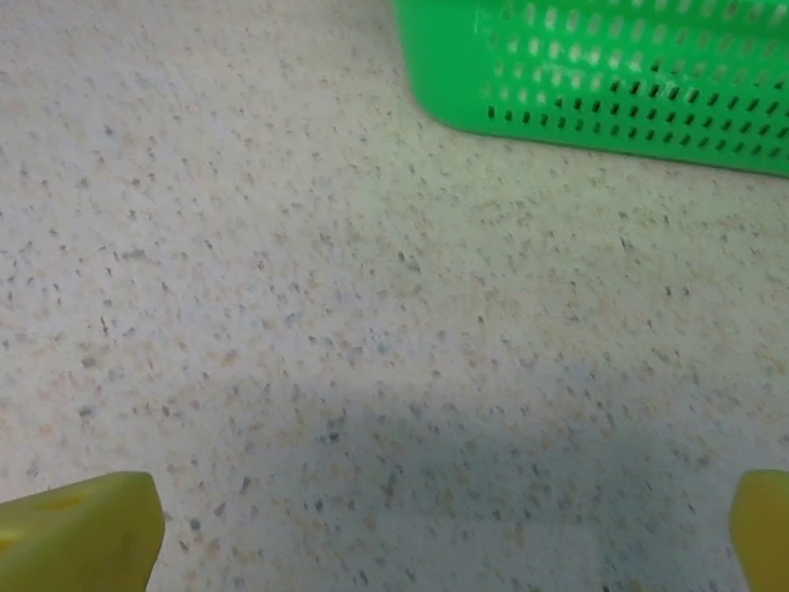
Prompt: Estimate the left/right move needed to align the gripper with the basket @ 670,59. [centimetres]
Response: 7.9 cm right.

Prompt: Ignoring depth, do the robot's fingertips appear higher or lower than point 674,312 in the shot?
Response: Lower.

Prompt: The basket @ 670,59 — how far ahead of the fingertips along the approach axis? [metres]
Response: 0.146 m.

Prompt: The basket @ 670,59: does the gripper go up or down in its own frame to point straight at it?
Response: Up.

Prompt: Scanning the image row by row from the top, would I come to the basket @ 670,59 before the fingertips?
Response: Yes.

